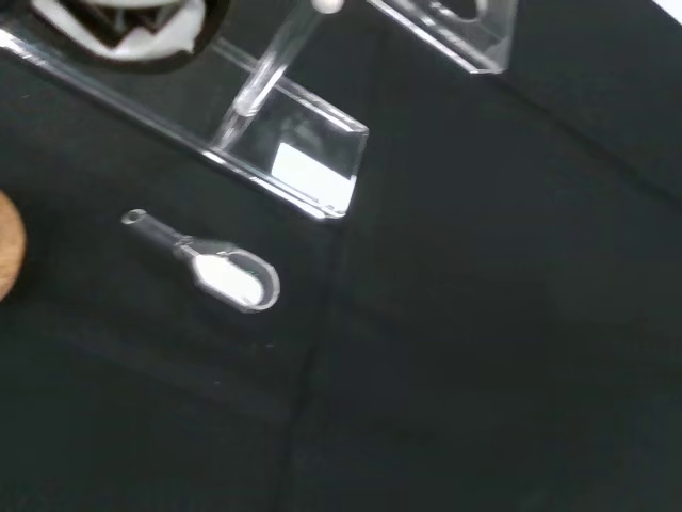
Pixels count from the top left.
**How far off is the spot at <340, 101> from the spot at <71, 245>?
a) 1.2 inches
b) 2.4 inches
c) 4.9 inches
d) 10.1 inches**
d

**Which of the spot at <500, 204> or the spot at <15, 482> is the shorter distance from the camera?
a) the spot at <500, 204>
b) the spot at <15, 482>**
b

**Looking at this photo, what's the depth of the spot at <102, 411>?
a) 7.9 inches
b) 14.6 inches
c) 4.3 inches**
b

